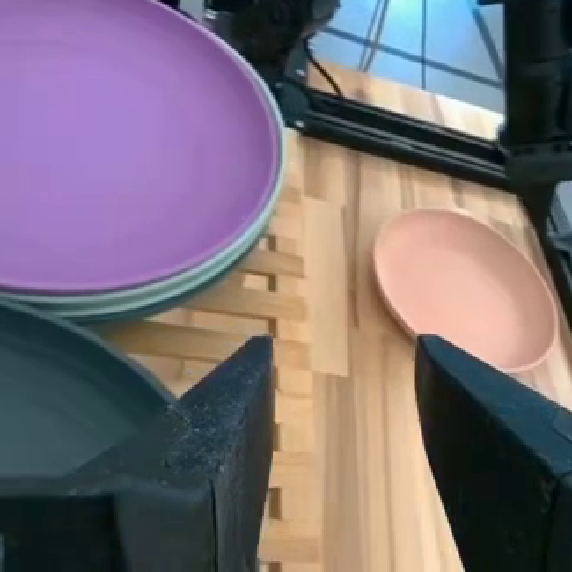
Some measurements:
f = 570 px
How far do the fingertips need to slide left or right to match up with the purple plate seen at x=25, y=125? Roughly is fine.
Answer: Left: 135 mm
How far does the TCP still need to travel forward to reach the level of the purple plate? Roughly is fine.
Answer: 166 mm
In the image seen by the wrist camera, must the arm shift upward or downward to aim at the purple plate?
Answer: Up
